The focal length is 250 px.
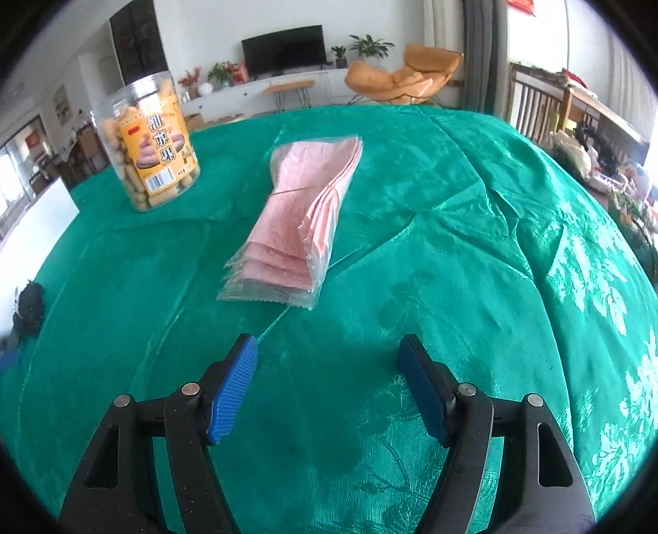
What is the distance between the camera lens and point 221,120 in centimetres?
230.7

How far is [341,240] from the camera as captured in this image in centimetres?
17.2

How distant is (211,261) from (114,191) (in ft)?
1.25

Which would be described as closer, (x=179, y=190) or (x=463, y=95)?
(x=179, y=190)

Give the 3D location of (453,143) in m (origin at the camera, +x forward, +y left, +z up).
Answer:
(0.268, -0.166, 0.168)

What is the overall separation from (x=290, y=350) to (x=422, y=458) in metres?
0.09

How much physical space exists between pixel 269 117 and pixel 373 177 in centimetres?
31.6

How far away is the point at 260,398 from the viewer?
0.11 meters

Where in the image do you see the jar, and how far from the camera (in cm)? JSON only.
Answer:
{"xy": [148, 144], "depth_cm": 19.5}

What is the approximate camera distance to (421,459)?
0.271 feet

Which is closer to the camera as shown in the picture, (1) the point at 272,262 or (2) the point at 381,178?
(1) the point at 272,262

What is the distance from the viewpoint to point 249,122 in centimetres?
41.4

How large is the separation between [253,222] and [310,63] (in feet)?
9.29

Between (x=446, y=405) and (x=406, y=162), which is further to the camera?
(x=406, y=162)

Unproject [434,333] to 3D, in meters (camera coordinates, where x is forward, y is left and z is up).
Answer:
(0.121, -0.057, -0.032)

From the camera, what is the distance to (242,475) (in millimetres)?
85

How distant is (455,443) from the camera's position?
0.05 metres

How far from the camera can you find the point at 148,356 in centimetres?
12.8
